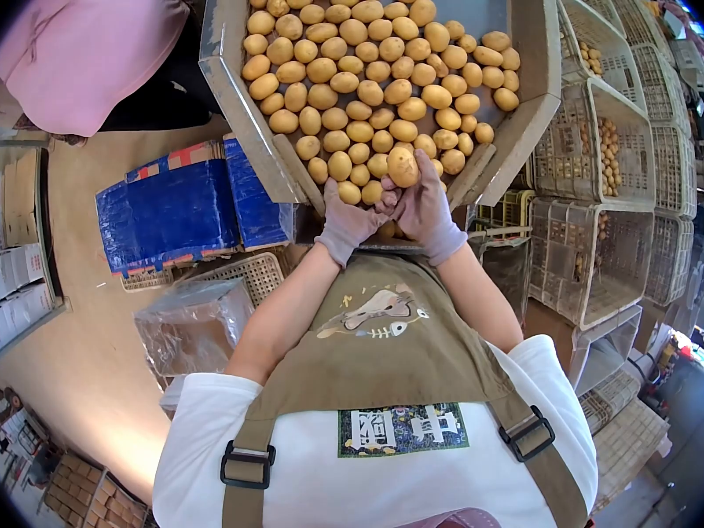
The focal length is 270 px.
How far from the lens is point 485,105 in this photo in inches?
16.50

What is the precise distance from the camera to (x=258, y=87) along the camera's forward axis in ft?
1.178

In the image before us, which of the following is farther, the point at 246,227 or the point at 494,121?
the point at 246,227

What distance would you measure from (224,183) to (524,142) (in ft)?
2.981

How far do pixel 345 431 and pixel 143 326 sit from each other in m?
1.001

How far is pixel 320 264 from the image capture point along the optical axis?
0.398m

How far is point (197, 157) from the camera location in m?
0.798

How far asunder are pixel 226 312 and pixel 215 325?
4.45 inches

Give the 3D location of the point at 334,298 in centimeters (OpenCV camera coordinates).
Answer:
(-2.7, 5.2, 40.3)

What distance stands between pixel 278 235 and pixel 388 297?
1.905 feet

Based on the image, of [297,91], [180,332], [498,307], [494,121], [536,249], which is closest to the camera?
[498,307]

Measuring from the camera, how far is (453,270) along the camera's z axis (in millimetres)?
354

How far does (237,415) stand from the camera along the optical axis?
0.201 metres

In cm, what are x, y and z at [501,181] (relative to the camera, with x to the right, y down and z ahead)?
(24.8, -13.8, 39.0)

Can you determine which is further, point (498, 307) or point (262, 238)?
point (262, 238)

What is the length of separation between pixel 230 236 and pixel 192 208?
0.602ft

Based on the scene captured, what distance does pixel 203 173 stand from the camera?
0.828 m

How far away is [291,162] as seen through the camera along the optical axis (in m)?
0.398

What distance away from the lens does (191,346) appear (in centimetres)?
83.6

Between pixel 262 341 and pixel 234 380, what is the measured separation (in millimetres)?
86

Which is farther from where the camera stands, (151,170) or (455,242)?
(151,170)

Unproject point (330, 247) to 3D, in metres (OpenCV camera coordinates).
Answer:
(-0.033, -0.025, 0.409)

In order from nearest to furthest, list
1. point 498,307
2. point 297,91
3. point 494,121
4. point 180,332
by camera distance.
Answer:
point 498,307
point 297,91
point 494,121
point 180,332
